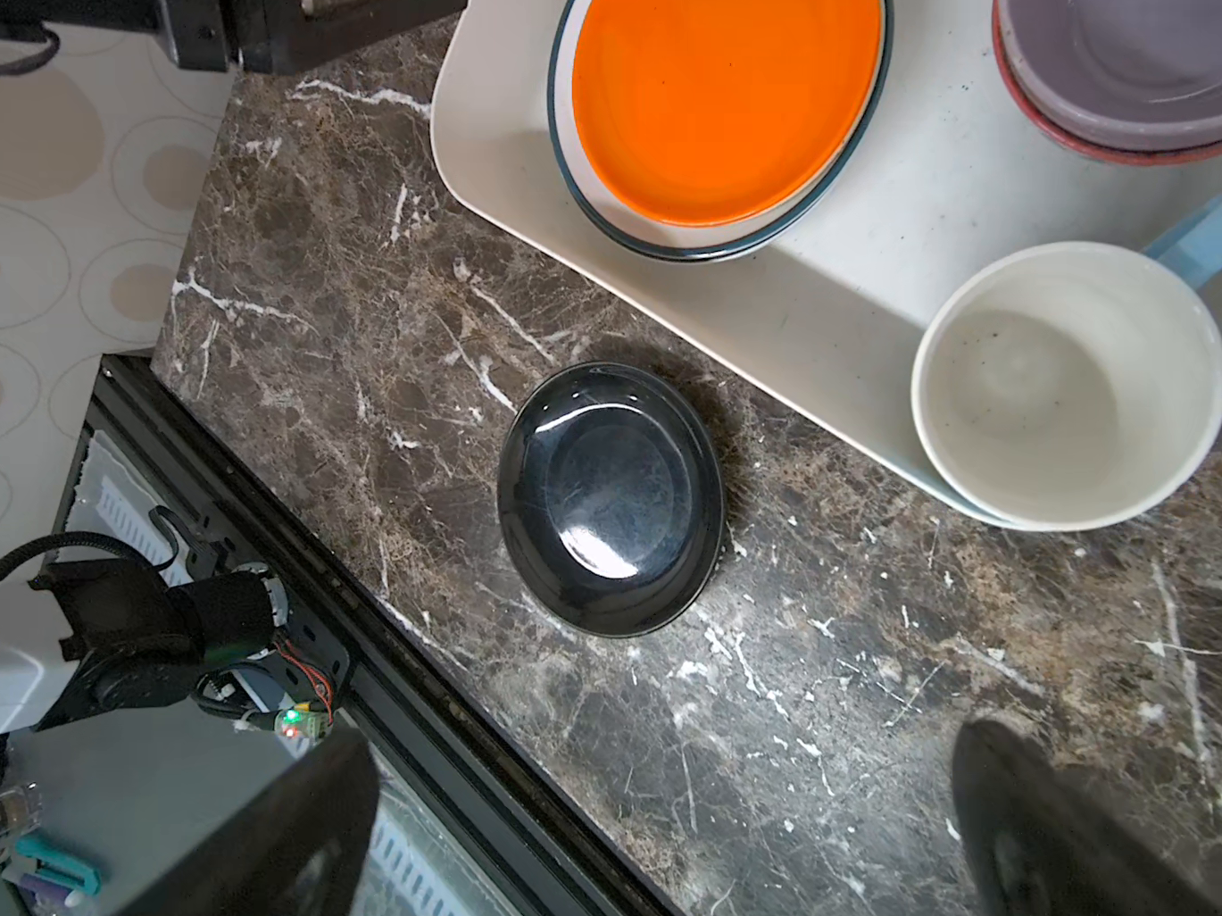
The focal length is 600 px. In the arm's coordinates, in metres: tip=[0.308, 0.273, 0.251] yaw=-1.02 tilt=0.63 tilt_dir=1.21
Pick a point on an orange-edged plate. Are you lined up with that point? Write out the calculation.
Orange-edged plate: at (717, 69)
Where the gripper would land if it went straight down: (846, 528)
Offset right in the image ~ -0.056 m
Offset up in the image ~ 0.216 m
Image right, in the arm's axes = (cos(yaw), sin(yaw)) = (cos(-1.02), sin(-1.02)) = (0.523, -0.852)
Image up, in the arm's axes = (-sin(yaw), cos(yaw)) = (0.852, 0.523)
Move = offset right * image right + offset up * image up = -0.056 * (0.523, -0.852) + 0.216 * (0.852, 0.523) = (0.155, 0.161) m
Goal = tip + move = (0.308, 0.273) + (0.155, 0.161) = (0.463, 0.434) m
Distance to move = sqrt(0.155**2 + 0.161**2) = 0.223 m
Lined up (within 0.02 m)? 0.223 >= 0.02, so no
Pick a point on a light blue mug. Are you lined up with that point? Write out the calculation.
Light blue mug: at (1068, 373)
Where the gripper would land if it went straight down: (846, 528)
Offset right in the image ~ 0.096 m
Offset up in the image ~ 0.070 m
Image right, in the arm's axes = (cos(yaw), sin(yaw)) = (cos(-1.02), sin(-1.02)) = (0.523, -0.852)
Image up, in the arm's axes = (-sin(yaw), cos(yaw)) = (0.852, 0.523)
Move = offset right * image right + offset up * image up = 0.096 * (0.523, -0.852) + 0.070 * (0.852, 0.523) = (0.110, -0.045) m
Goal = tip + move = (0.308, 0.273) + (0.110, -0.045) = (0.418, 0.228) m
Distance to move = sqrt(0.110**2 + (-0.045)**2) = 0.119 m
Lined up (within 0.02 m)? 0.119 >= 0.02, so no
